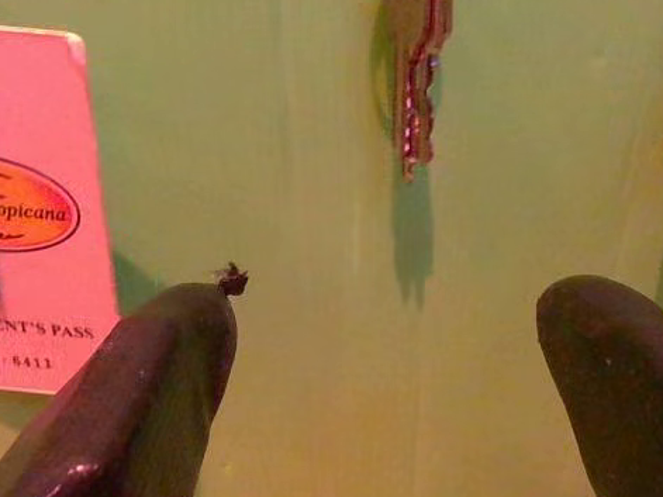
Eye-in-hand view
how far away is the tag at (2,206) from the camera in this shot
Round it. 12cm
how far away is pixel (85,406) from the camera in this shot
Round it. 6cm
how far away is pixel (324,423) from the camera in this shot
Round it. 20cm
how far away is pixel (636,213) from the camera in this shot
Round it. 21cm
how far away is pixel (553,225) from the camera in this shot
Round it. 19cm
